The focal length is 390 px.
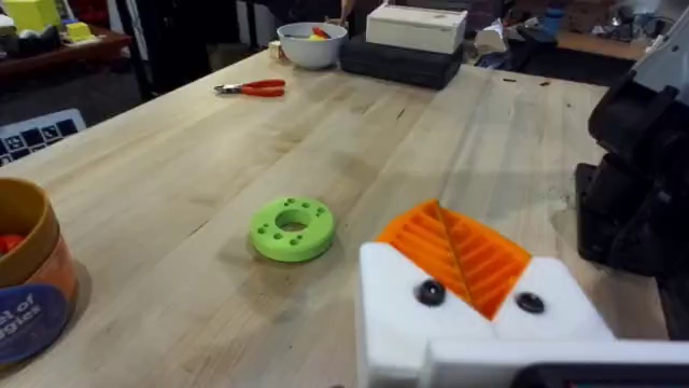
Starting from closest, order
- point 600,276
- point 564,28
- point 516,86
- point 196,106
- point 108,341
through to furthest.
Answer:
point 108,341 < point 600,276 < point 196,106 < point 516,86 < point 564,28

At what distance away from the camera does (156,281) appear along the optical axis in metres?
0.368

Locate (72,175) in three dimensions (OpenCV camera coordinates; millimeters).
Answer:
(-349, -30, 508)

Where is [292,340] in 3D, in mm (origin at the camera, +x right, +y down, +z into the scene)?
(-40, 116, 322)

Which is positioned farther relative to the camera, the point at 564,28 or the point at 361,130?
the point at 564,28

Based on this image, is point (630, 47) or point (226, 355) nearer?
point (226, 355)

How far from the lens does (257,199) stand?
1.558 ft

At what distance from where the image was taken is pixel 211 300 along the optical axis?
352 mm

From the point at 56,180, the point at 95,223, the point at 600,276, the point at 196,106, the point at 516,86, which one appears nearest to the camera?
the point at 600,276

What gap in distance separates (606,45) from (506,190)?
1.554 meters

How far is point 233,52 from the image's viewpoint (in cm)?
236.8

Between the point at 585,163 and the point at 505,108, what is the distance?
198 millimetres

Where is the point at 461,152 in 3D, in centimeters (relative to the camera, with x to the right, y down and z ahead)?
(17.8, -6.8, 58.2)

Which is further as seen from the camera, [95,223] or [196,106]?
[196,106]

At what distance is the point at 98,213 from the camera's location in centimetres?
44.7

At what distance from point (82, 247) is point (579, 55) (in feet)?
6.249

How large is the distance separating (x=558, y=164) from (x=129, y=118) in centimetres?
67.2

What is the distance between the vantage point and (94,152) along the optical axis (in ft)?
1.822

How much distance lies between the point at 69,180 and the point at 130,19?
2371 mm

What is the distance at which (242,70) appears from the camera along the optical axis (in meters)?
0.851

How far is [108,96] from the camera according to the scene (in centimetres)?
302.4

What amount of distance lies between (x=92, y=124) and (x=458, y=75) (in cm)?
264.3

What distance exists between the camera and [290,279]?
1.228 ft
